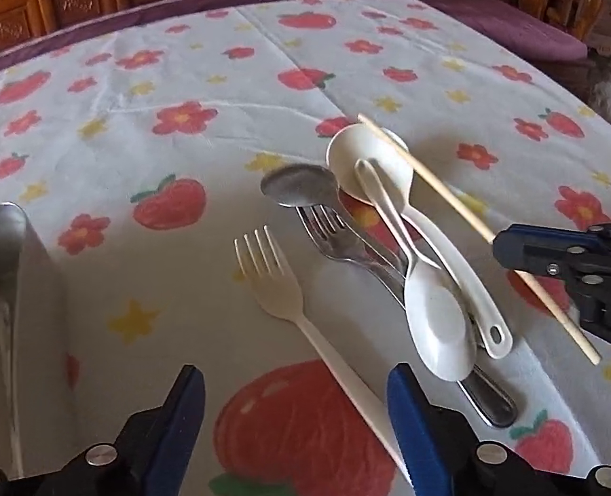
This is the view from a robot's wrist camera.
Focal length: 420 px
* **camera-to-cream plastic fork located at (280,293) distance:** 21.8 cm
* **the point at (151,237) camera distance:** 24.2 cm
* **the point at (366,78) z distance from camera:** 38.8 cm
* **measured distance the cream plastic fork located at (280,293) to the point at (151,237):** 9.0 cm
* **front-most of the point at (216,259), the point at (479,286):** the point at (479,286)
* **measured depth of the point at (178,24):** 51.2 cm
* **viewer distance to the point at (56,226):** 24.8 cm
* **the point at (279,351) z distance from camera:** 19.6 cm
